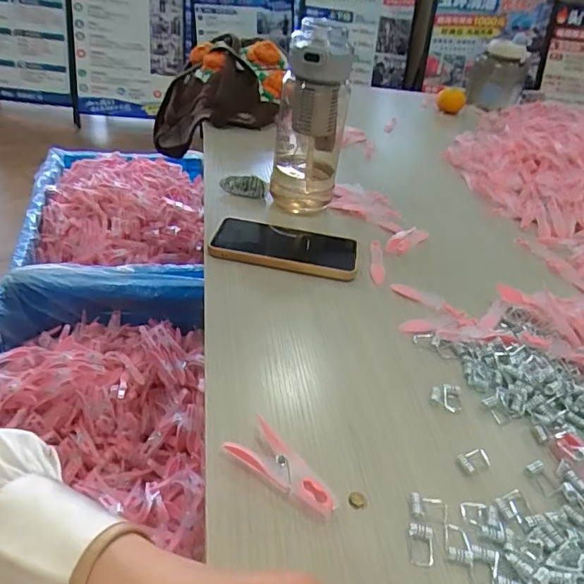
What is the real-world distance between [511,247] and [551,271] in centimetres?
5.5

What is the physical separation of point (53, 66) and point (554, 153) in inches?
98.72

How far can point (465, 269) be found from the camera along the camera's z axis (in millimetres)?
558

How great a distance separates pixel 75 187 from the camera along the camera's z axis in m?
1.28

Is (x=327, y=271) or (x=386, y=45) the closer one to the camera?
(x=327, y=271)

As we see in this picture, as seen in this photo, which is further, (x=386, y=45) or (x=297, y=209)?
(x=386, y=45)

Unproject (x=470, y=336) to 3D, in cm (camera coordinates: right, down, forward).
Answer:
(16.0, 3.9, 44.2)

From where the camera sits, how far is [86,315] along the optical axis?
100.7cm

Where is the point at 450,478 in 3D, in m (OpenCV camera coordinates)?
(0.108, 0.127, 0.336)

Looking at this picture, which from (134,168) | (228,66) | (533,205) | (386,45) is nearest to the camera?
(533,205)

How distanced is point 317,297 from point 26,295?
72.0 cm

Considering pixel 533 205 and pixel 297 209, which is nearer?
pixel 297 209

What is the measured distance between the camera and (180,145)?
915 mm

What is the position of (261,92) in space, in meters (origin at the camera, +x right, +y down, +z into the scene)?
(-0.053, -0.343, 0.848)

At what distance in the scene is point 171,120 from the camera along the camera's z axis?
0.87 metres

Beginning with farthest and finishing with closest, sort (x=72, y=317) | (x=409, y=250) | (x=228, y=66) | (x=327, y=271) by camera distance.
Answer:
(x=72, y=317)
(x=228, y=66)
(x=409, y=250)
(x=327, y=271)

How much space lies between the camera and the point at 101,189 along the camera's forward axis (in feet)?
4.01

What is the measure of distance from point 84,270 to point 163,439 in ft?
1.31

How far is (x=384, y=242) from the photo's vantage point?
1.854 feet

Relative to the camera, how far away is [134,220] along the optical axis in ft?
3.84

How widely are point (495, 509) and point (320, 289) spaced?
0.827 ft

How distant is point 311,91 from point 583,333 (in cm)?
36.9

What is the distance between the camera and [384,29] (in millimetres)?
2344
